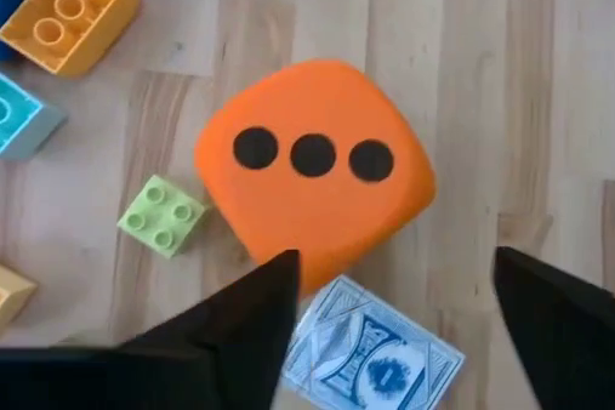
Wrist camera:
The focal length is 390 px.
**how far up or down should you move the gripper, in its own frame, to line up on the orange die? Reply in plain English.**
A correction of 0.014 m up.

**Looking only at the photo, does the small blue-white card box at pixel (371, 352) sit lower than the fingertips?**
Yes.

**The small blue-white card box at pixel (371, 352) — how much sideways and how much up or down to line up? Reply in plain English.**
0.005 m left and 0.103 m down to line up with the small blue-white card box.

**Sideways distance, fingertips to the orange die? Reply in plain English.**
My estimate is 0.028 m left.

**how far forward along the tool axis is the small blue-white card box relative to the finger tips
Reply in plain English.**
I'd say 0.082 m.

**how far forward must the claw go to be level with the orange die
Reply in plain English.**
Around 0.042 m forward.

